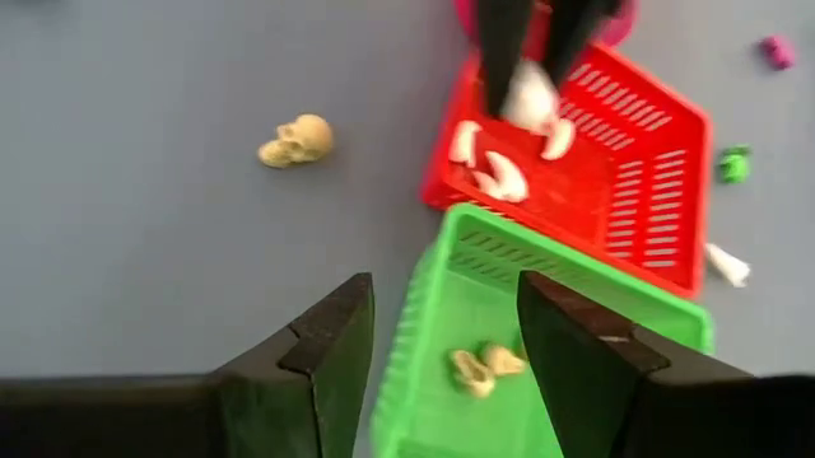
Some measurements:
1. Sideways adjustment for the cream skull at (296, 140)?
Close to 6.1 centimeters left.
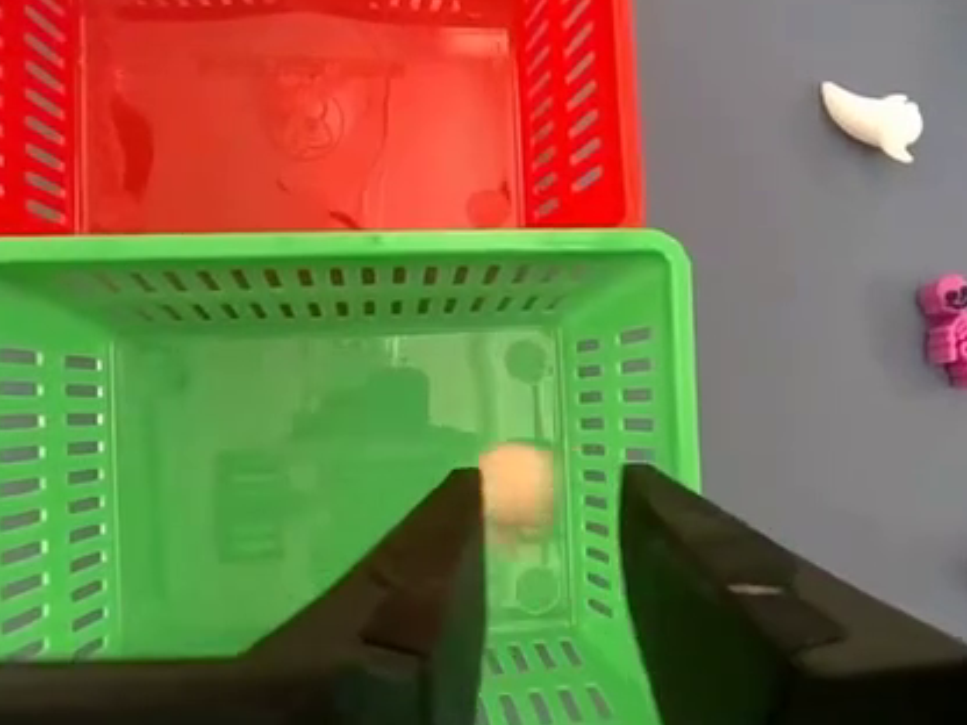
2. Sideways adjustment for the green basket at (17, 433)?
Close to 10.7 centimeters left.
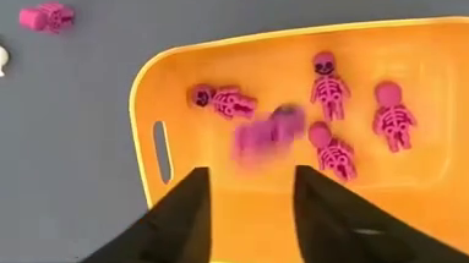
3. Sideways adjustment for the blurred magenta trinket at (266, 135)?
Close to 1.9 centimeters right.
